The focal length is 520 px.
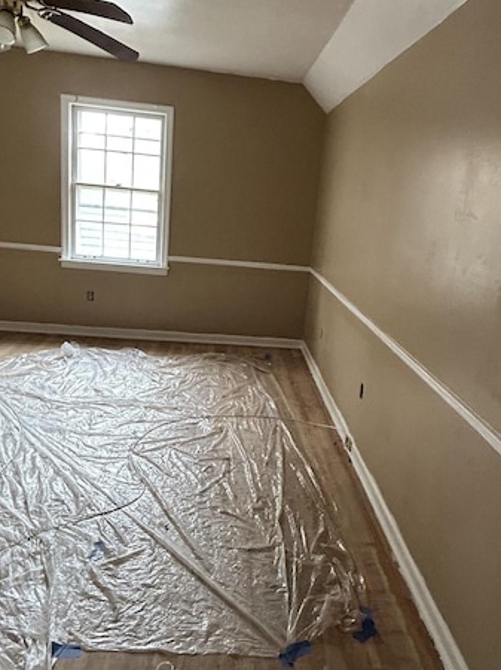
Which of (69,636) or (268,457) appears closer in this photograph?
(69,636)

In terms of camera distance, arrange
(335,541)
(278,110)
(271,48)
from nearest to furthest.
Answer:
(335,541)
(271,48)
(278,110)

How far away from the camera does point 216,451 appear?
3.04m

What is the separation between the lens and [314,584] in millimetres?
2070

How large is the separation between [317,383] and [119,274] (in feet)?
7.40

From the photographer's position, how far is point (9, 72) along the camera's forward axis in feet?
15.2

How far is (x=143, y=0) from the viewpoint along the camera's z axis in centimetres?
311

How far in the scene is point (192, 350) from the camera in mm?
5029

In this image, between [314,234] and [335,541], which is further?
[314,234]

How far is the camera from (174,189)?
495 cm

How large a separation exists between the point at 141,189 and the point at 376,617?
4.25 meters

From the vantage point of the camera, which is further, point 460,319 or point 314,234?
point 314,234

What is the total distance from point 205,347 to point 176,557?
123 inches

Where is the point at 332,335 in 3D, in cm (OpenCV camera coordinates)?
(67, 0, 402)

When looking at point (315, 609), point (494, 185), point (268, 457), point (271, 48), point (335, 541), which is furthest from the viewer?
point (271, 48)

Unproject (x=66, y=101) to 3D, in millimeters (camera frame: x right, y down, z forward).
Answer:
(-1633, -2110, 4727)

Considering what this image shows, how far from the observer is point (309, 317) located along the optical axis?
507 cm

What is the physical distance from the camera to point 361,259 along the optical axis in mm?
3221

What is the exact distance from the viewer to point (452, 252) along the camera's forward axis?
6.27 feet

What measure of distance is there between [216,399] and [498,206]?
259 cm

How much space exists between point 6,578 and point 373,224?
2.47m

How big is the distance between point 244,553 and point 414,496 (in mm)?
754

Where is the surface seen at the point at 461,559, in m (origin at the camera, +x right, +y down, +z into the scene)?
(0.72, 0.75, 1.71)
